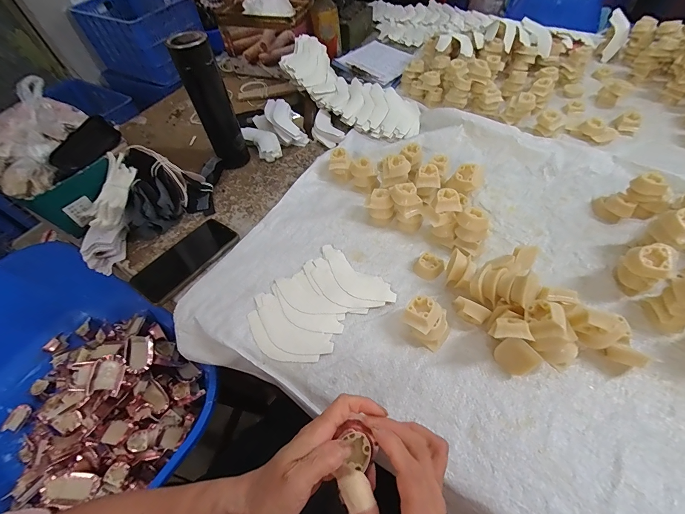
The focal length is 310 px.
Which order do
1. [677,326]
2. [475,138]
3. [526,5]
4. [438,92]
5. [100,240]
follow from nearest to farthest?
[677,326] < [100,240] < [475,138] < [438,92] < [526,5]

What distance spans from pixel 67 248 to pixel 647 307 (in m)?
1.017

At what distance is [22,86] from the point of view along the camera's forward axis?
1.768 ft

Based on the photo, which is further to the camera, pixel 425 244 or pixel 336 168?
pixel 336 168

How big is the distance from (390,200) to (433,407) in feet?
0.995

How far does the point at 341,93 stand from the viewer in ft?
2.375

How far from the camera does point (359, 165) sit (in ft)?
1.826

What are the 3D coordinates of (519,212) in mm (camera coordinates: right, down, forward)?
(292, -74, 519)

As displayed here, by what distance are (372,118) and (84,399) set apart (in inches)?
28.03

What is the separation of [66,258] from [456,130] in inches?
33.97

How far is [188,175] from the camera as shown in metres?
0.567

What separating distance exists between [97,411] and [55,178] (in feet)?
1.231

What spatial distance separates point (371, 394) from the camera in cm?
36.8

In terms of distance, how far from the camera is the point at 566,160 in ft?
1.852

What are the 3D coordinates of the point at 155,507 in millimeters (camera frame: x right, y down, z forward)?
(-152, 204, 255)

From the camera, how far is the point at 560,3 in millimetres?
1840

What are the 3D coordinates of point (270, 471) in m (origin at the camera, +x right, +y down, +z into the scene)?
(-0.056, 0.166, 0.243)

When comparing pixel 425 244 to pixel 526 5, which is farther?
pixel 526 5

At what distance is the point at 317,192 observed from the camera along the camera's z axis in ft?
1.919

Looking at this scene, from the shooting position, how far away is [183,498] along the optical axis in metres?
0.257

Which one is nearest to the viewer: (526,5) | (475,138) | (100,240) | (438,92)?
(100,240)

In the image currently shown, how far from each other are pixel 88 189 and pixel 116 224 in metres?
0.088

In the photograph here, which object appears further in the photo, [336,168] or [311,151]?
[311,151]
